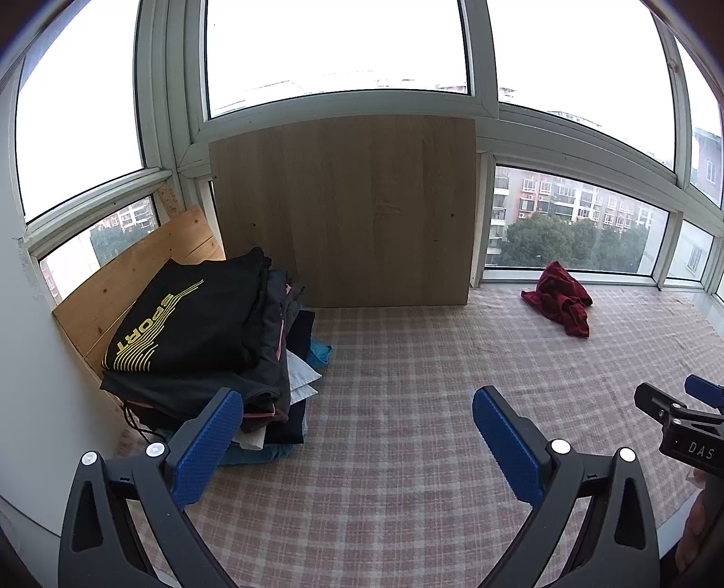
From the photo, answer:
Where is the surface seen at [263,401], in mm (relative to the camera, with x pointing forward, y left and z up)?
(237, 88, -88)

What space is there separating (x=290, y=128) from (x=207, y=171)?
21.8 centimetres

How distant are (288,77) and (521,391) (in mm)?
719

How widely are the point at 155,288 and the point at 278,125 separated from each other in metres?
0.339

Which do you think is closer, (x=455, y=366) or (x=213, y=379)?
(x=213, y=379)

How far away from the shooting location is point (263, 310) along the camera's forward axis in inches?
11.48

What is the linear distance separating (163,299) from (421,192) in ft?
1.456

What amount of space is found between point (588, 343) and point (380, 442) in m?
0.463

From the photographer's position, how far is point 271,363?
265mm

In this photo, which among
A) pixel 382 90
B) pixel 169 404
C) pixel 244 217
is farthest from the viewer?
pixel 244 217

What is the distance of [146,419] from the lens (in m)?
0.266

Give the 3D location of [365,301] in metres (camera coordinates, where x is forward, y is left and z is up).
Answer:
(0.576, -0.015, 0.010)

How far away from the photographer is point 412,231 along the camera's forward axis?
0.491m

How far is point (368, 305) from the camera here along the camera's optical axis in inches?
22.83

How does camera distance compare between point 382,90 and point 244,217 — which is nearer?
point 382,90

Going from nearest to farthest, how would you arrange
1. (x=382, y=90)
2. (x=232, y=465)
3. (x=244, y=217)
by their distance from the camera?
1. (x=232, y=465)
2. (x=382, y=90)
3. (x=244, y=217)

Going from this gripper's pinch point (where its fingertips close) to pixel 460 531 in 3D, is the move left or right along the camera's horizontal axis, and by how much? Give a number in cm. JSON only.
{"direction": "right", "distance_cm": 11.4}

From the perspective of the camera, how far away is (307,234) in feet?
1.663

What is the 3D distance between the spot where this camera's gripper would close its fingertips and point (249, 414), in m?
0.161

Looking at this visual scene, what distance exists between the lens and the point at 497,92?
0.361 metres

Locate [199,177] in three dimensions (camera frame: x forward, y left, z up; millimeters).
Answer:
(497, 352, 287)

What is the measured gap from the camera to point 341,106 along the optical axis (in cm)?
40.4

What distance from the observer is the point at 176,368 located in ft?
0.741

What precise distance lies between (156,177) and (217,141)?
5.90 inches

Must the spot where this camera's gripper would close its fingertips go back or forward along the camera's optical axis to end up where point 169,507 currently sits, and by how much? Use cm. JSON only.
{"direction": "back", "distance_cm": 9.0}

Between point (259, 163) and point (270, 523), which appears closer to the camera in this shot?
point (270, 523)

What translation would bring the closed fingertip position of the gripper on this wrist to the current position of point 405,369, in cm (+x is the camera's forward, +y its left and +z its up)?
(30.5, -7.6, -6.7)
